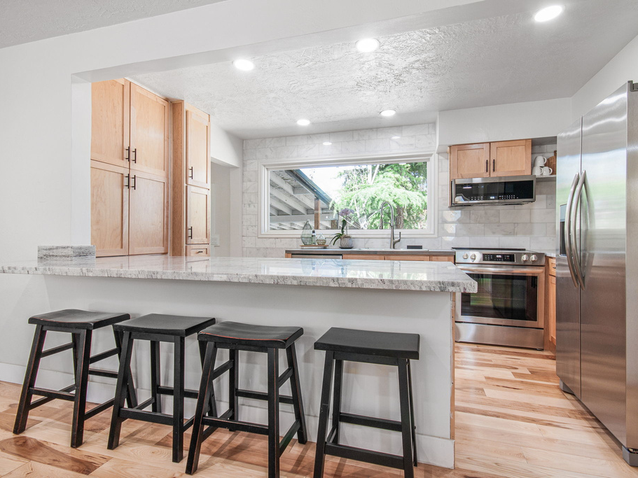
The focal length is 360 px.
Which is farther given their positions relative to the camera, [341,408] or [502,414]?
[502,414]

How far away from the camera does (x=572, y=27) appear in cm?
226

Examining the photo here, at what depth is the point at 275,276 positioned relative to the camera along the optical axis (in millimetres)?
1532

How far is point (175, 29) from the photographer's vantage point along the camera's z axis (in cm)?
211

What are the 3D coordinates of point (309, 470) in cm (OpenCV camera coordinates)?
(-4, 100, 156)

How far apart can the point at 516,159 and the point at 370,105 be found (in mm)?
1560

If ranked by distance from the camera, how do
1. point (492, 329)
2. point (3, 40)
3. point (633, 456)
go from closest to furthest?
1. point (633, 456)
2. point (3, 40)
3. point (492, 329)

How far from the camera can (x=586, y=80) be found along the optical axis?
9.86 feet

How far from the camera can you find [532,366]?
2847 millimetres

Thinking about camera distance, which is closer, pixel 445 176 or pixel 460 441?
pixel 460 441

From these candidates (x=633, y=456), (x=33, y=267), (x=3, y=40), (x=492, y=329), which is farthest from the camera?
(x=492, y=329)

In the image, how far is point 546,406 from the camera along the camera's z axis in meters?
2.15

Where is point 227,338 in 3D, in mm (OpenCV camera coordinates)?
(-371, 407, 1490)

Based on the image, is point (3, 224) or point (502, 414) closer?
point (502, 414)

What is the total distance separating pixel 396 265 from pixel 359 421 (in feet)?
2.75

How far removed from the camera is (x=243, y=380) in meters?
1.92

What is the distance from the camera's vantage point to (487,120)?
11.9 ft

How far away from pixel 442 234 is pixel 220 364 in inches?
118

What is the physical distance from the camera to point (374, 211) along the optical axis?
4557 mm

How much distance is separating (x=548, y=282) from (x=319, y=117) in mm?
2840

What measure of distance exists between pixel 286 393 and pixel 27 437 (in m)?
1.28

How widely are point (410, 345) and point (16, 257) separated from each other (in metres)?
2.67

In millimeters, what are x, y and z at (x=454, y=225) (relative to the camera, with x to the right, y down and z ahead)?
(1542, -152, 4069)
